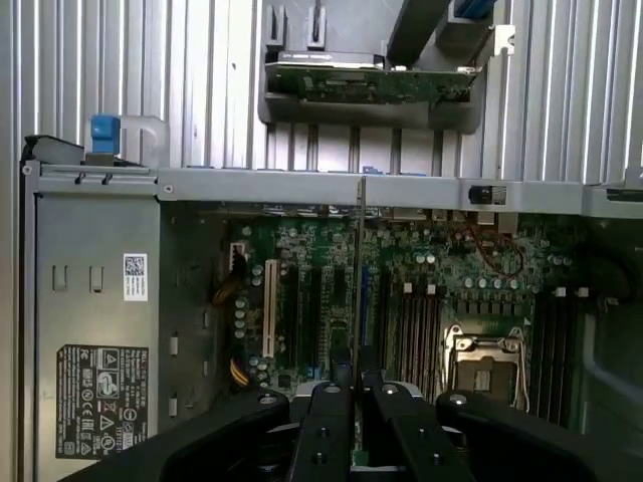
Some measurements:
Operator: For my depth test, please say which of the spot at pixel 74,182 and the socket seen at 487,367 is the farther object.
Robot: Looks like the socket seen at 487,367.
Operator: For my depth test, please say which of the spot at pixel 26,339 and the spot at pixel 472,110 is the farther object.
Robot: Looks like the spot at pixel 472,110.
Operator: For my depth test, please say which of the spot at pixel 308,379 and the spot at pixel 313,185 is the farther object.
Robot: Looks like the spot at pixel 308,379.
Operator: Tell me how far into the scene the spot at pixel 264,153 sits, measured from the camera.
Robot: It's 14.5 inches away.
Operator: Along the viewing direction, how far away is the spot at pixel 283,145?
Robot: 14.5 inches from the camera.
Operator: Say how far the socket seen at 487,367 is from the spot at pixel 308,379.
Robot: Just about 6.4 inches.
